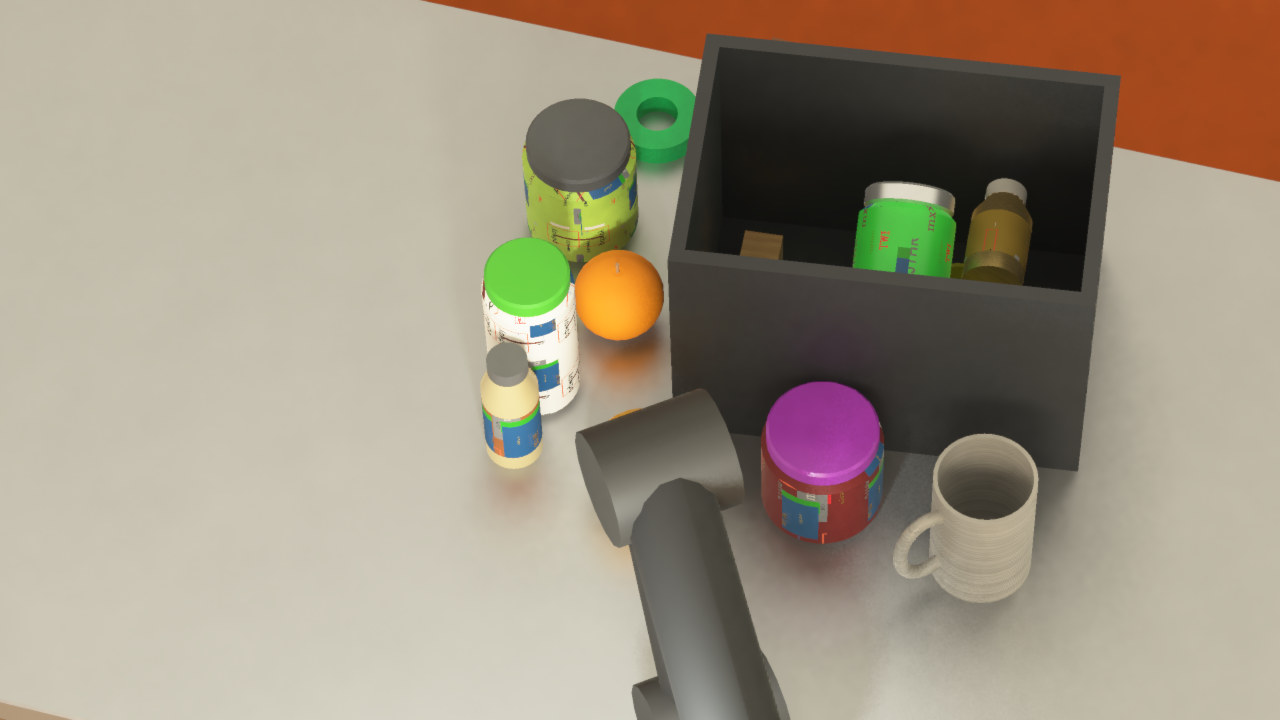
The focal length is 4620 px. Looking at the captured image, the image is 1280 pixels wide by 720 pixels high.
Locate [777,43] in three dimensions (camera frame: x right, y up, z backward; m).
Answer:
(0.099, 0.228, -3.333)

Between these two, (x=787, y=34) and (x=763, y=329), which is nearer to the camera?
(x=763, y=329)

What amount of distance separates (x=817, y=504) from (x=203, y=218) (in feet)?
1.817

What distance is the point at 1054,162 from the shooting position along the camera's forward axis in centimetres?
339.3

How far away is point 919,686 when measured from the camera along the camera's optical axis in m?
3.295

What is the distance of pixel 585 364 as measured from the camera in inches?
135.84

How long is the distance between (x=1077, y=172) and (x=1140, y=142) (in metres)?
0.651

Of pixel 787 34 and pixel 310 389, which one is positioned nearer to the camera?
pixel 310 389

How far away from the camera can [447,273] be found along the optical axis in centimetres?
349.8

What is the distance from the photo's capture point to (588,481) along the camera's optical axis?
3057 mm

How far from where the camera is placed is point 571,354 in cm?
338.0

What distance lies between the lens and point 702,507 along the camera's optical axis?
9.840 feet

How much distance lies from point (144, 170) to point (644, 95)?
0.389 metres

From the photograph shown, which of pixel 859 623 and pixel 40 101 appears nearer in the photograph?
pixel 859 623

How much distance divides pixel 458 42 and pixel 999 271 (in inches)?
20.62

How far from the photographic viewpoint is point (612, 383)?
3.441 m

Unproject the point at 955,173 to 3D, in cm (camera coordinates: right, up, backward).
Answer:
(23.4, 13.8, -342.3)

